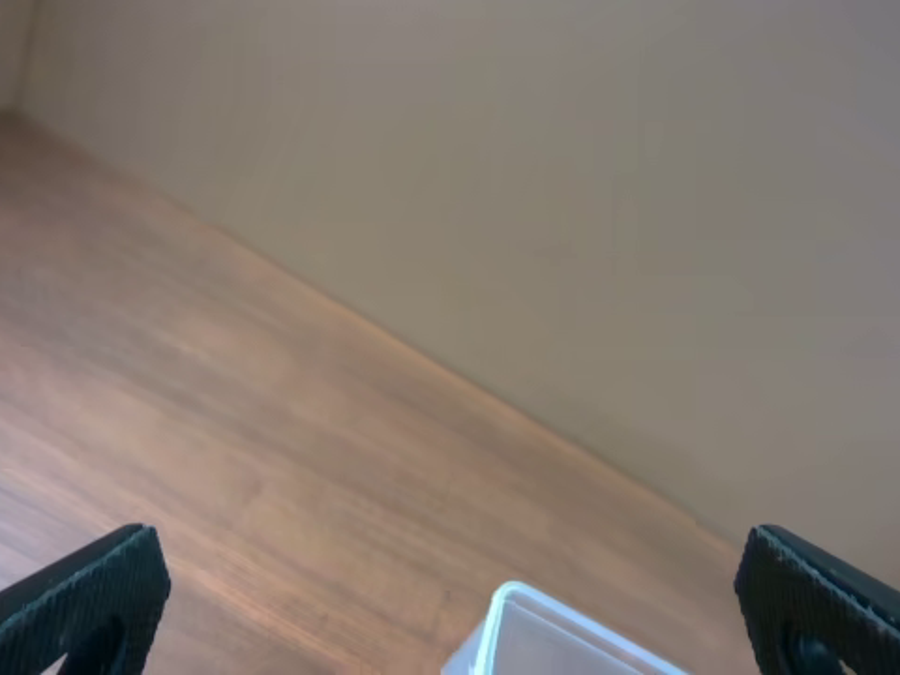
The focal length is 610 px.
Advance the TCP 0.3 m along its approach direction: would it remain short of the container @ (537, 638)?
=> No
If I wanted my jaws lined up with the container, how far would I slide sideways (m)? Leave out the unit. Count right as positive.
=> 0.051
